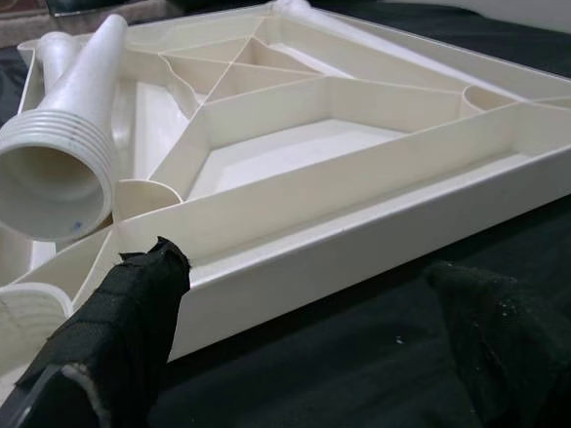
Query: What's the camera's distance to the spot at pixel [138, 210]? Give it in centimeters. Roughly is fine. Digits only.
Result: 20
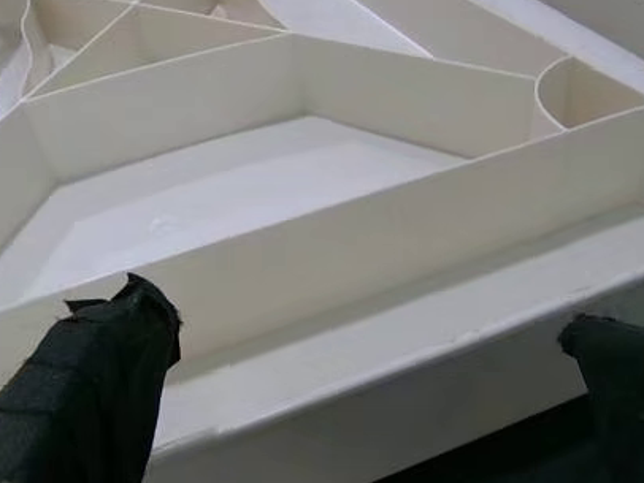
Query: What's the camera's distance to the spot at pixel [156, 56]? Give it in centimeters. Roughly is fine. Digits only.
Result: 30
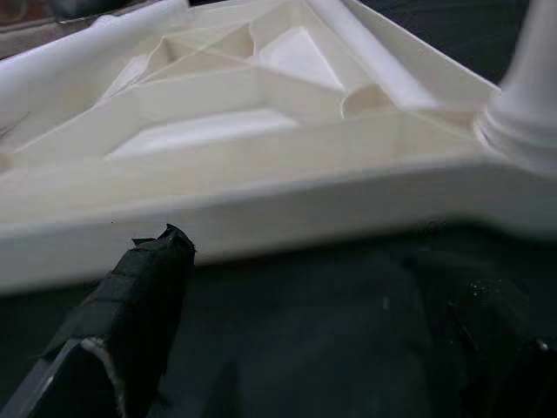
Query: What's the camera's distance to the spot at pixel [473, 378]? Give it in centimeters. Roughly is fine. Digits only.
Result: 7
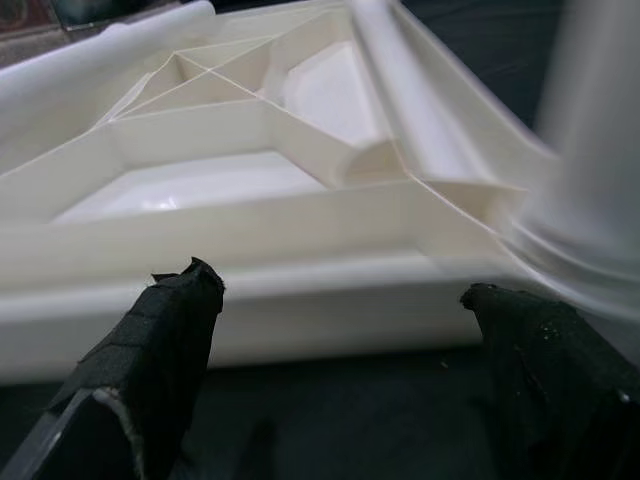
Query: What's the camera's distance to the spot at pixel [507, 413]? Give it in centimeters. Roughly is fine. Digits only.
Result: 8
